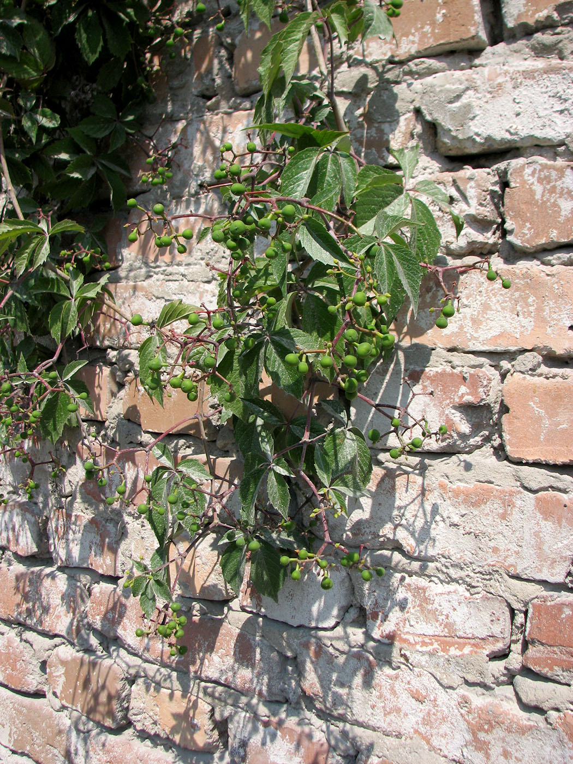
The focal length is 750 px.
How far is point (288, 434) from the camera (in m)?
0.766
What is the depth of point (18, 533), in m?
1.082
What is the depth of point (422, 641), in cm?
73.7
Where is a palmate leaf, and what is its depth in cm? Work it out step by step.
Location: (285, 51)
Opposite edges: (263, 93), (309, 11)
Span in the image = √((309 − 263)² + (93 − 11)²) = 94 px
True span ≈ 8.9 cm
Depth = focal length × true span ÷ span in the image = 750 × 8.9 ÷ 94 = 71.0 cm
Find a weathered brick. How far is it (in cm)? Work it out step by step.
Location: (201, 643)
Opposite edges: (88, 607), (282, 681)
Span in the image = √((282 − 88)² + (681 − 607)²) = 208 px
True span ≈ 23.8 cm
Depth = focal length × true span ÷ span in the image = 750 × 23.8 ÷ 208 = 85.8 cm
